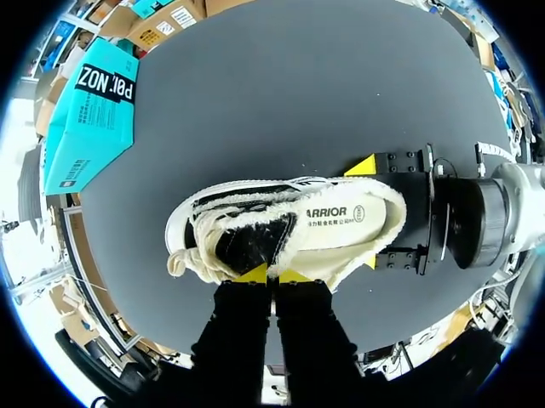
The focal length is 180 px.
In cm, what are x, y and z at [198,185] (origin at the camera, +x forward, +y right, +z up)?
(21.9, -9.7, 1.8)

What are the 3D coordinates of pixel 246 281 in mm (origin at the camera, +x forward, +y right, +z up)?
(93, -16, -46)

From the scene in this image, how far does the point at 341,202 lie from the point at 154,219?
0.873ft

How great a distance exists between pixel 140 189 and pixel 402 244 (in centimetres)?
40.0

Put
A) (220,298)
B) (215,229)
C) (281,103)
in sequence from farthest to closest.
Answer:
(281,103), (215,229), (220,298)

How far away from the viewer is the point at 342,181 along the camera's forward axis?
144mm

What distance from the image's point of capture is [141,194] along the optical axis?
23.9cm

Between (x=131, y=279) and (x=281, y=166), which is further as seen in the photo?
(x=131, y=279)

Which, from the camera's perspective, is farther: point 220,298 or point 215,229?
point 215,229

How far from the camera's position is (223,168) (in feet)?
0.693

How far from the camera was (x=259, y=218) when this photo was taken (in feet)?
0.410

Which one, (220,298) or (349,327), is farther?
(349,327)

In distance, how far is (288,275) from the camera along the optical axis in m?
0.102

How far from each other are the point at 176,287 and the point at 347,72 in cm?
41.2

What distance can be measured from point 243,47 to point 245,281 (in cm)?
29.0

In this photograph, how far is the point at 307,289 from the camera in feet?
0.285

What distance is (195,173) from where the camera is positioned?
0.218m

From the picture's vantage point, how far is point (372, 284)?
0.643ft

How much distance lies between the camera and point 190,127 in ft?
0.703

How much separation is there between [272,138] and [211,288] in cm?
22.4

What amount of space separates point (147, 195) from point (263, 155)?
19.8 centimetres

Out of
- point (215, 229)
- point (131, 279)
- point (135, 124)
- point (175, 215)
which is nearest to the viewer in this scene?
point (215, 229)

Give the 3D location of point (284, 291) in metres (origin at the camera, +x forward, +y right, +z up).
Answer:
(0.086, 0.006, -0.049)
